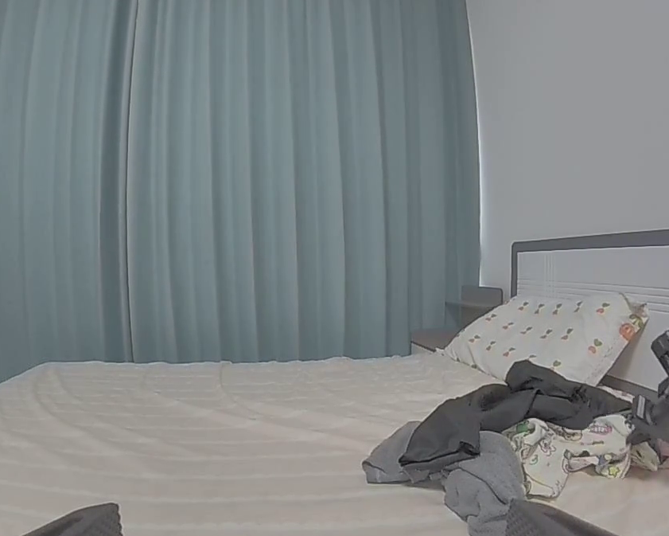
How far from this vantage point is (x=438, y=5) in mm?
2004

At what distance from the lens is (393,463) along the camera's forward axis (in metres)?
0.656

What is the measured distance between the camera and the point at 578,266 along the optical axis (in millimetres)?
1279

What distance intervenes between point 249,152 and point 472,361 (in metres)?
1.282

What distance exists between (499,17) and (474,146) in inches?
25.01

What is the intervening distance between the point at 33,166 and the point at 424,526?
6.690ft

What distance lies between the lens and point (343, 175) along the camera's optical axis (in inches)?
75.10

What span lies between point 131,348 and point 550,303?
1.707 meters

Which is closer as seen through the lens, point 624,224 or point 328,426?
point 328,426

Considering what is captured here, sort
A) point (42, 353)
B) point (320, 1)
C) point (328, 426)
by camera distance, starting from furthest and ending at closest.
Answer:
point (320, 1) → point (42, 353) → point (328, 426)

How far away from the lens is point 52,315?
1614 millimetres

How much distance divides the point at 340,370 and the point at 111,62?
1.713m

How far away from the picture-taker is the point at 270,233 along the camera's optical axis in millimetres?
1837

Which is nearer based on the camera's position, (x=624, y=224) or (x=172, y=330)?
(x=624, y=224)

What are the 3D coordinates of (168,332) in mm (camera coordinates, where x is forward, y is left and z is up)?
(1734, 740, -281)

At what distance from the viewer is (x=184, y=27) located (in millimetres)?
1748

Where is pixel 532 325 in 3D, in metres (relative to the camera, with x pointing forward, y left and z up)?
(1.299, -0.662, -0.182)

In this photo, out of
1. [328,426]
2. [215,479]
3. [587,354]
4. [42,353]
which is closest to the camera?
[215,479]

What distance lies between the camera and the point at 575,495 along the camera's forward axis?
1.790 ft

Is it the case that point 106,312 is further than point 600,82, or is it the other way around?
point 106,312

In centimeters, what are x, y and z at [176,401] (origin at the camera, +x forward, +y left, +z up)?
(103.1, 42.5, -35.6)

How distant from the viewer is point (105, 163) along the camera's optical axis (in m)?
1.669
